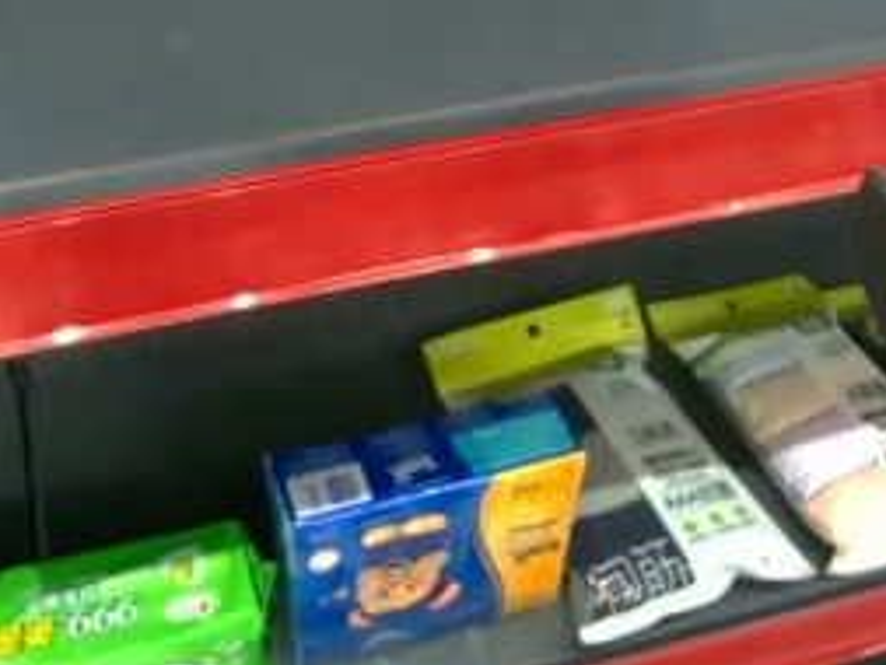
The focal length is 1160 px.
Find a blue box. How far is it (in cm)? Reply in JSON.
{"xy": [421, 509], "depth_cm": 57.7}
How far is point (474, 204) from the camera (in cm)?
35.0
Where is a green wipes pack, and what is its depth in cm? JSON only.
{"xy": [40, 659], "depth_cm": 56.0}
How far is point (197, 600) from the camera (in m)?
0.578
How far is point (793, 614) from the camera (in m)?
0.667
